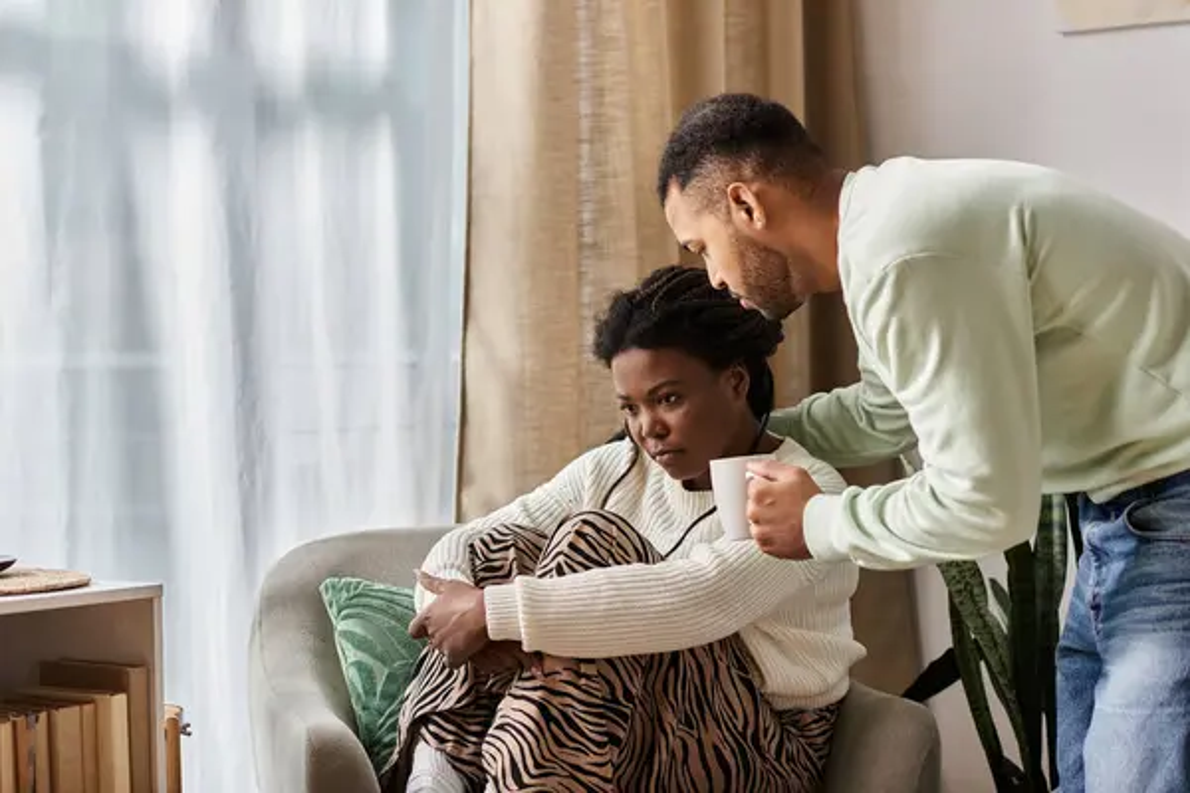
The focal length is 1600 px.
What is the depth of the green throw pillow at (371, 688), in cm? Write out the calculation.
Edges: (330, 577), (381, 774)
Physical size ≈ 27.3 cm
Size in the image = √((381 - 330)² + (774 - 577)²) = 203 px
Distance = focal length · physical size / size in the image = 1600 · 27.3 / 203 = 215.2 cm
